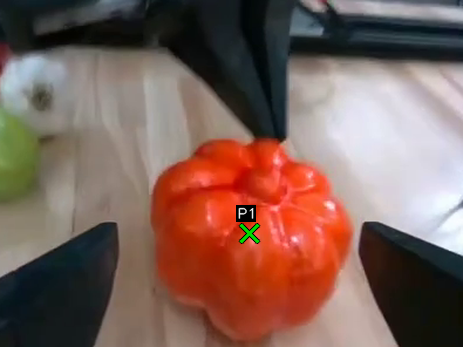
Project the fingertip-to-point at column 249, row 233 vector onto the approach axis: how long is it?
1.7 cm
